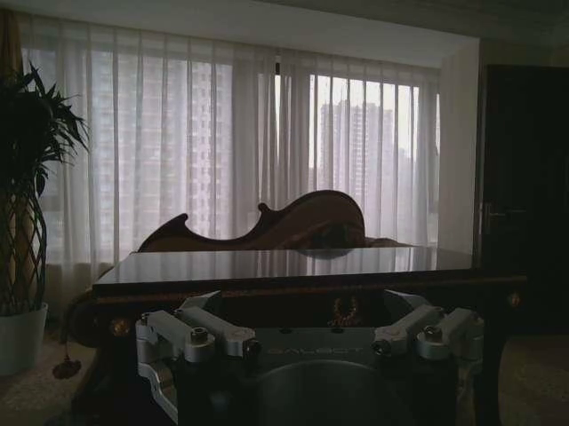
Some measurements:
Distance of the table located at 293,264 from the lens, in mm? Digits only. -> 990
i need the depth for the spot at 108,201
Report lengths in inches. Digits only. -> 110.2
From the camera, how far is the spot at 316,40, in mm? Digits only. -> 2741
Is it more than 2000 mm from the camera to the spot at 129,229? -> Yes.
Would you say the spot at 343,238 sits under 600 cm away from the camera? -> Yes.
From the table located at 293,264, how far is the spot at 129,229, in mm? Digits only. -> 2265
